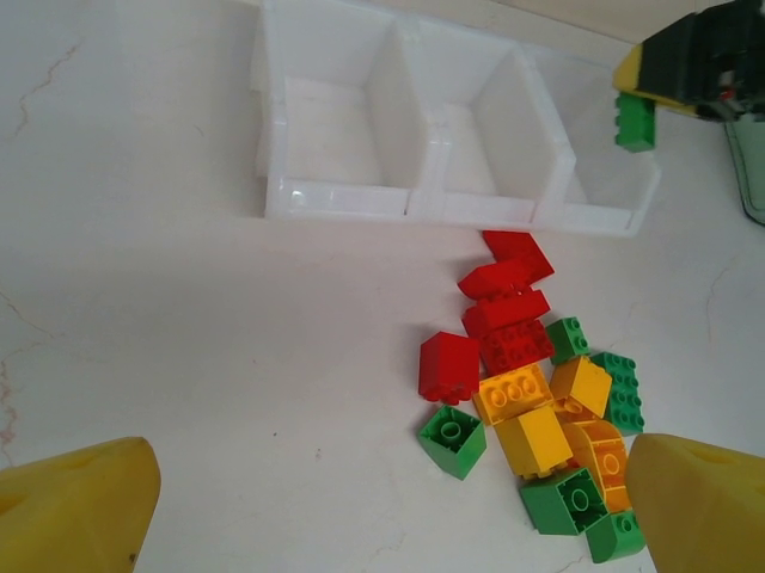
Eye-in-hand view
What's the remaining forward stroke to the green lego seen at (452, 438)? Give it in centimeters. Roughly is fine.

16cm

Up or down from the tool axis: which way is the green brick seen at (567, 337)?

down

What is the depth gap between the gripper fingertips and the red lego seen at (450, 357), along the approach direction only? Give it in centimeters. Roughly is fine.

20cm

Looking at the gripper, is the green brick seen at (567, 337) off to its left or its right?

right

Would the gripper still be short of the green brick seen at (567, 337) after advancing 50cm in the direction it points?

no

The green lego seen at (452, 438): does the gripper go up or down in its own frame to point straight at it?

down

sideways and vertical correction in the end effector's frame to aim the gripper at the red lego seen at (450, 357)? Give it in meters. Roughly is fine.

right: 0.04m / down: 0.11m

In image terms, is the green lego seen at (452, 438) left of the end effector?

no

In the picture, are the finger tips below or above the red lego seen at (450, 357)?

below

